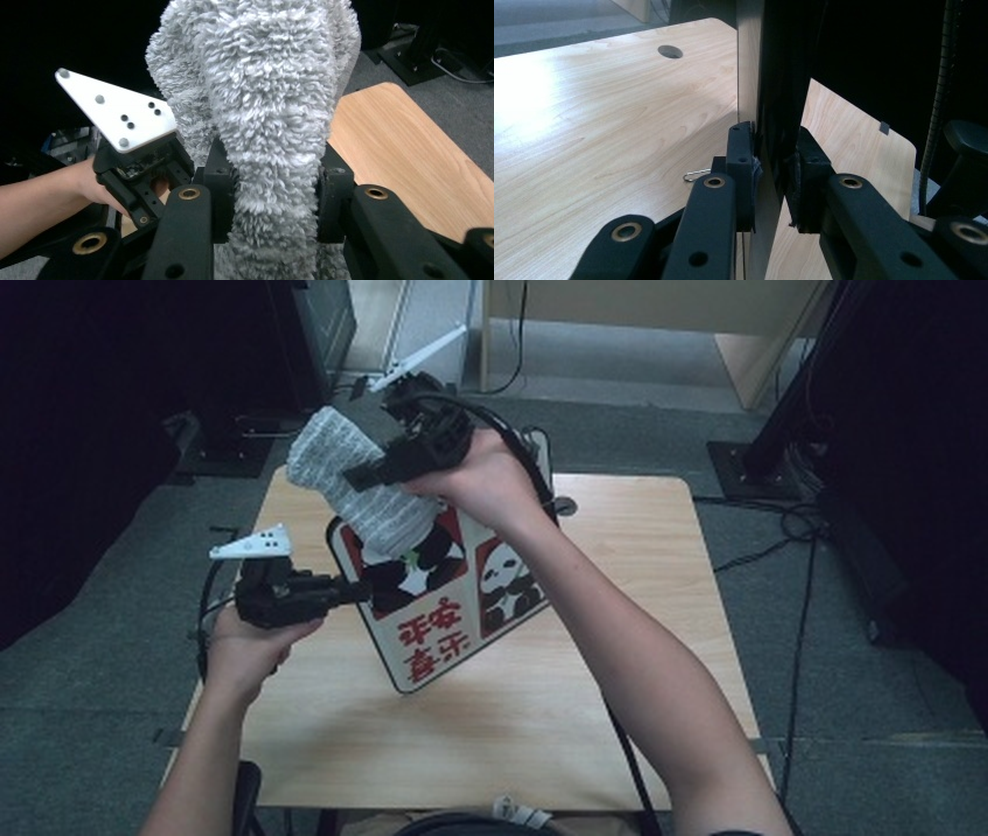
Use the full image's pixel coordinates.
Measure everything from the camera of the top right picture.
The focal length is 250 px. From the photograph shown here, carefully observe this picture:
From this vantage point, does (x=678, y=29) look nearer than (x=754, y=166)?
No

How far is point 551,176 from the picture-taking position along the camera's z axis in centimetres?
26.3

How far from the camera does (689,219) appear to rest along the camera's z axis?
6.0cm

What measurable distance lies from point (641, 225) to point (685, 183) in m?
0.253

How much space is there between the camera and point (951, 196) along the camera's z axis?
46.1 cm

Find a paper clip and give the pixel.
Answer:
(694, 175)

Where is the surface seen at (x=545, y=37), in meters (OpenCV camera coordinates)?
(-1.096, -0.573, 1.409)

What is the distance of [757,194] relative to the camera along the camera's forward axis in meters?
0.096

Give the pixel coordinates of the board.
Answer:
(748, 70)

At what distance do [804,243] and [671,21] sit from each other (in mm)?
1633

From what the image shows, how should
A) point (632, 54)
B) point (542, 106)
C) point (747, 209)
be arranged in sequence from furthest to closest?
1. point (632, 54)
2. point (542, 106)
3. point (747, 209)

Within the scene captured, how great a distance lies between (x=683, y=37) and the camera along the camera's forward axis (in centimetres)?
55.5

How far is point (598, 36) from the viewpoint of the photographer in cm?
156.6

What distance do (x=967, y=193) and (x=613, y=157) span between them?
57.3 cm

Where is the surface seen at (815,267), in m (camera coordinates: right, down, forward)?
(0.085, 0.147, 0.290)

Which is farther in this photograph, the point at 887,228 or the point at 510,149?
the point at 510,149

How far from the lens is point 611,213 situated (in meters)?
0.258

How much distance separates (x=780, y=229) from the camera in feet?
1.015

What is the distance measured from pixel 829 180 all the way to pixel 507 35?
1.850 m
